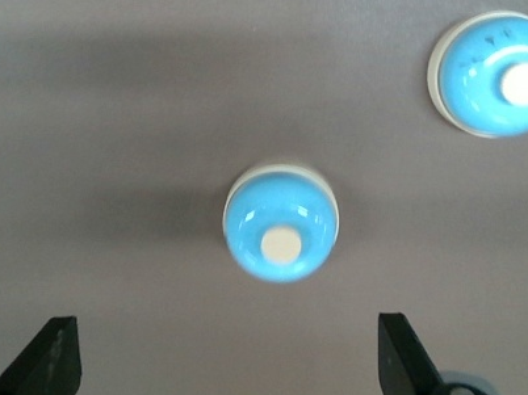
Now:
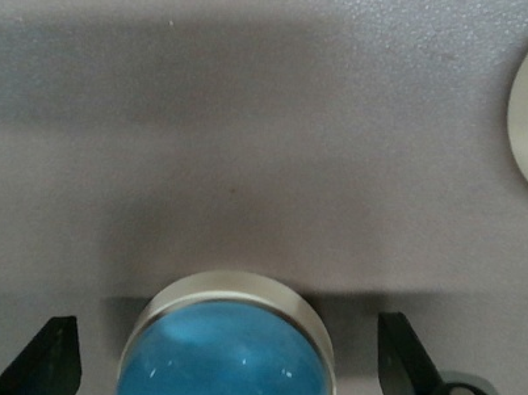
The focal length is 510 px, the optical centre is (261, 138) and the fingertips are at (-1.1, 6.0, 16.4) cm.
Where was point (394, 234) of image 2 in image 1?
[368, 142]
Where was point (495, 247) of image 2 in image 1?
[423, 148]
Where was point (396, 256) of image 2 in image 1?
[370, 154]
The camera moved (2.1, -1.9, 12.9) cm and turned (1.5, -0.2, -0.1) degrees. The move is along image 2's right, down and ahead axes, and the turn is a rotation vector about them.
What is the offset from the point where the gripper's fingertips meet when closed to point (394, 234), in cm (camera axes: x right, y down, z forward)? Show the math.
In image 1: (368, 142)
Lens distortion: small
With the camera's turn undone = (368, 142) rotated by (-1.5, 0.2, 0.1) degrees = (370, 156)
Shift in y = 156 - 234 = -78 px
Pixels from centre = 156 - 138 = 18 px
Depth = (focal length * move down - pixels from centre * move ahead) / shift = (510 * (-1.9) - 18 * 12.9) / (-78) = (-969 - 232.2) / (-78) = -1201.2 / (-78) = 15.4 cm
Right of the camera = (x - centre x) * depth / focal length = (394 - 261) * 15.4 / 510 = 4.0 cm
Down from the camera = (y - centre y) * depth / focal length = (234 - 138) * 15.4 / 510 = 2.9 cm
Offset = (right, down, depth) - fingertips = (4.0, 2.9, 15.4) - (-1.1, 6.0, 16.4) = (5.1, -3.1, -1.0) cm
Between the fingers? no
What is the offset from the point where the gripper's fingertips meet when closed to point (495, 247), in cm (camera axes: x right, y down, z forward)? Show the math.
In image 1: (423, 148)
Lens distortion: small
With the camera's turn undone = (423, 148) rotated by (-1.5, 0.2, 0.1) degrees = (425, 162)
Shift in y = 162 - 247 = -85 px
Pixels from centre = 162 - 138 = 24 px
Depth = (focal length * move down - pixels from centre * move ahead) / shift = (510 * (-1.9) - 24 * 12.9) / (-85) = (-969 - 309.6) / (-85) = -1278.6 / (-85) = 15.0 cm
Right of the camera = (x - centre x) * depth / focal length = (495 - 261) * 15.0 / 510 = 6.9 cm
Down from the camera = (y - centre y) * depth / focal length = (247 - 138) * 15.0 / 510 = 3.2 cm
Offset = (right, down, depth) - fingertips = (6.9, 3.2, 15.0) - (-1.1, 6.0, 16.4) = (8.0, -2.8, -1.4) cm
Between the fingers? no
